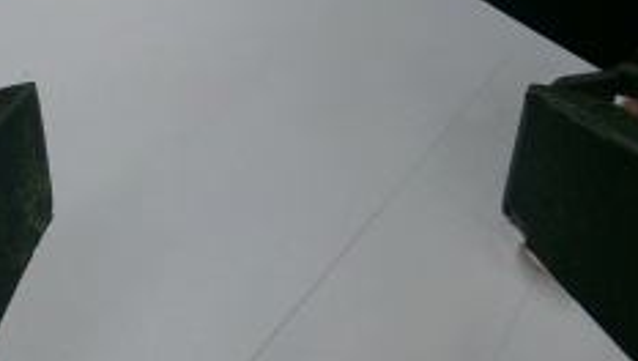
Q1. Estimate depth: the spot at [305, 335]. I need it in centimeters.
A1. ~28.6 centimeters

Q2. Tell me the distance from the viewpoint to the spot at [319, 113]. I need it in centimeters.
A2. ~39.1 centimeters

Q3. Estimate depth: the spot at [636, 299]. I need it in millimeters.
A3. ~86 millimeters

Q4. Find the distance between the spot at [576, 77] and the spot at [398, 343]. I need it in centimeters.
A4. ~22.4 centimeters

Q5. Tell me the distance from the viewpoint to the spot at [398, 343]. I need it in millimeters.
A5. ~302 millimeters

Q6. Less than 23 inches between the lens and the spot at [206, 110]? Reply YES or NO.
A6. YES

